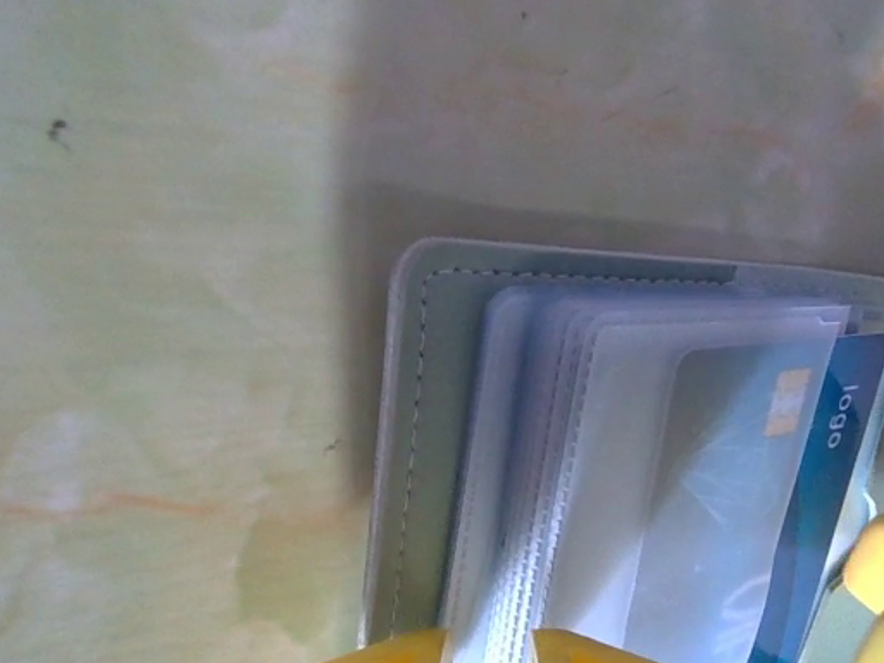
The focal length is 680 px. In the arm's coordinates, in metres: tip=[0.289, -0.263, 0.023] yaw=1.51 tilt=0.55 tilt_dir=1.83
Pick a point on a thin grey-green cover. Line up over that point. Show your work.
Thin grey-green cover: pixel (407, 427)
Going straight down, the gripper lands at: (490, 620)
Error right in the picture ≈ -0.009 m
Error up in the picture ≈ 0.028 m
Picture right, in the arm's axes = (cos(yaw), sin(yaw)) = (cos(1.51), sin(1.51)) = (0.061, 0.998)
Picture up, in the arm's axes = (-sin(yaw), cos(yaw)) = (-0.998, 0.061)
Move = error right × picture right + error up × picture up = -0.009 × (0.061, 0.998) + 0.028 × (-0.998, 0.061) = (-0.028, -0.007) m
New position = tip + move = (0.289, -0.263) + (-0.028, -0.007) = (0.261, -0.270) m
Distance to move = √((-0.028)² + (-0.007)²) = 0.029 m
Lined up before the move (within 0.02 m)? 0.029 ≥ 0.02, so no
